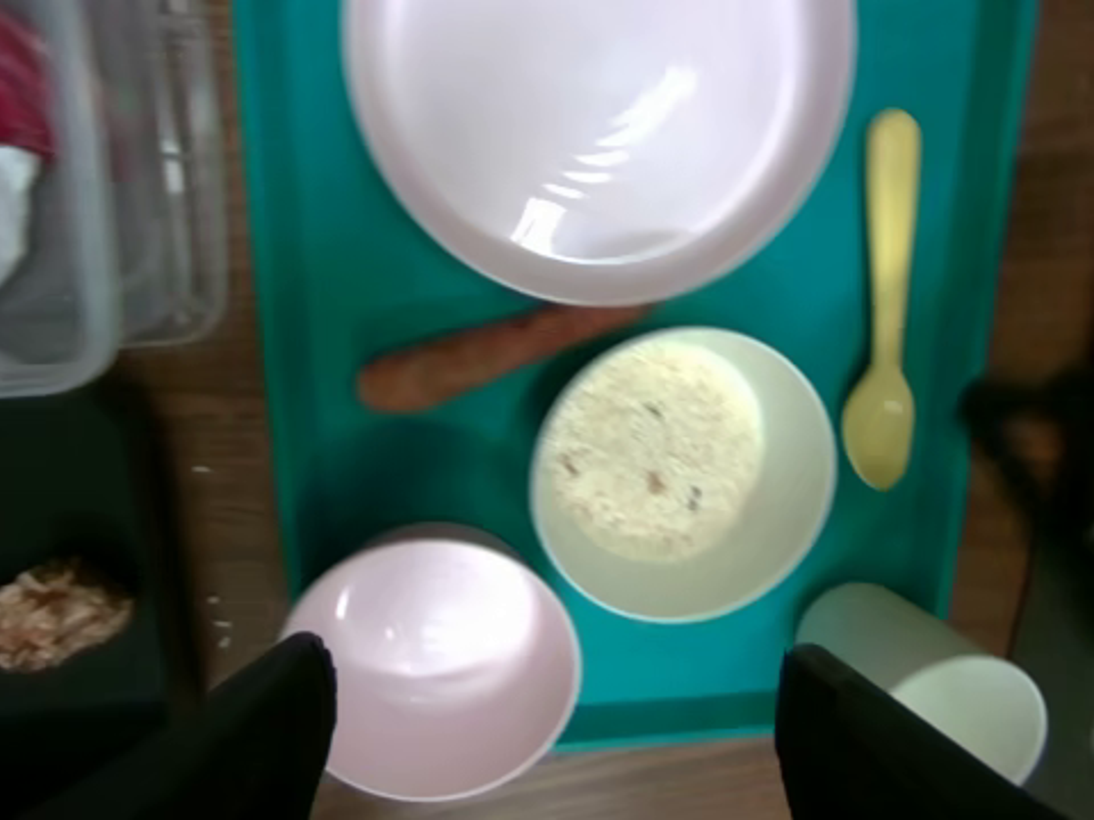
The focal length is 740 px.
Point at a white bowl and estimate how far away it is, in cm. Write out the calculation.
Pixel: (605, 133)
Opposite edges: (372, 152), (830, 152)
Size in the image = 830 - 372 = 458 px
Real size ≈ 17.5 cm
Distance = focal length * real size / size in the image = 740 * 17.5 / 458 = 28.3 cm
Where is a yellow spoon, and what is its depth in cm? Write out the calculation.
Pixel: (878, 424)
Opposite edges: (876, 488), (886, 112)
Size in the image = sqrt((886 - 876)^2 + (488 - 112)^2) = 376 px
Real size ≈ 16.0 cm
Distance = focal length * real size / size in the image = 740 * 16.0 / 376 = 31.5 cm
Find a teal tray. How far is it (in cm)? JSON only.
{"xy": [365, 288], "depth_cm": 29.9}
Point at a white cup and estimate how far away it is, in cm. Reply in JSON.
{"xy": [974, 695], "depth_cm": 28.8}
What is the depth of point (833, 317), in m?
0.323
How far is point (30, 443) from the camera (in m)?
0.299
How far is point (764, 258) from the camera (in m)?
0.314
